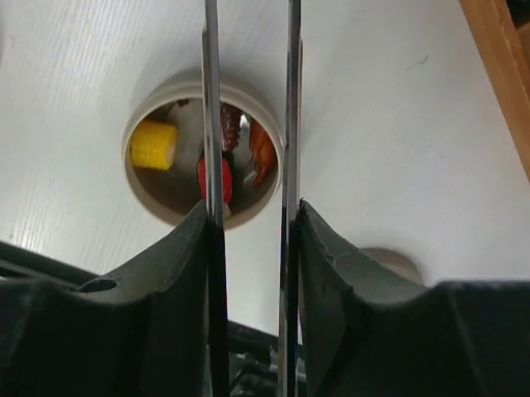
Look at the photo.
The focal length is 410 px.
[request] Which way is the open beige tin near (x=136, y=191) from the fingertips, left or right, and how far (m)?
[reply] Left: 0.086 meters.
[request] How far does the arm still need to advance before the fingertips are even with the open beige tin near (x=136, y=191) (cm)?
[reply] ~8.5 centimeters.
